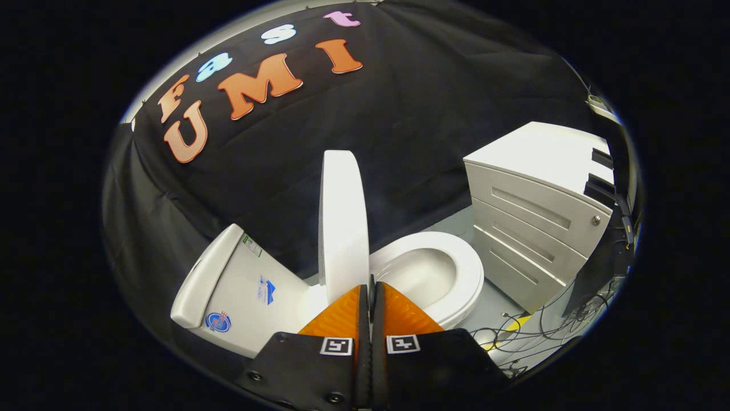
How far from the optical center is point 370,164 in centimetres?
97.4

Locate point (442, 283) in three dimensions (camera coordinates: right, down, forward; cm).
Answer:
(21.1, 23.5, 48.2)

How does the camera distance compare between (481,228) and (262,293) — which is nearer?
(262,293)

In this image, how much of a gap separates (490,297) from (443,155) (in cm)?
94.4

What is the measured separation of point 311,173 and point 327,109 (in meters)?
0.382

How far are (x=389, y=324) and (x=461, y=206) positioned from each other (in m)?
1.385

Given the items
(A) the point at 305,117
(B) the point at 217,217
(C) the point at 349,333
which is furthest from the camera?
(B) the point at 217,217

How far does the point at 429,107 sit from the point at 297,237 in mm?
1190

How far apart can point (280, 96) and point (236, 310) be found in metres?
0.962

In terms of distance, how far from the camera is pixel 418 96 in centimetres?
82.8

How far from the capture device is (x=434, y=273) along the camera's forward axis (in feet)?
1.710

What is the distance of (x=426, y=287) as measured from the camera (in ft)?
1.686

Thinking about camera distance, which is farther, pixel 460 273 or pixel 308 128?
pixel 308 128

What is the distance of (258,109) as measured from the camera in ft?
2.100

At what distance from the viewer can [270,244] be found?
1048 mm

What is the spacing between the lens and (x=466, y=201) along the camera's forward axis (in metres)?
1.277

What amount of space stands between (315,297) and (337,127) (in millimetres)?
848

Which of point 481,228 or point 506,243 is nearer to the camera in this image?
point 506,243

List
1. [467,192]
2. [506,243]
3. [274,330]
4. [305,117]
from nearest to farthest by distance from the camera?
[274,330], [506,243], [305,117], [467,192]

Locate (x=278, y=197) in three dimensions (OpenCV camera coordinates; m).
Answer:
(-0.498, -0.095, 0.913)

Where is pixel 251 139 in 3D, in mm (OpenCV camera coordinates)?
(-584, -413, 707)

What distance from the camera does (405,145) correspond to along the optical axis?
97.0 cm

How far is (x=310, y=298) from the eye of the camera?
0.505 m
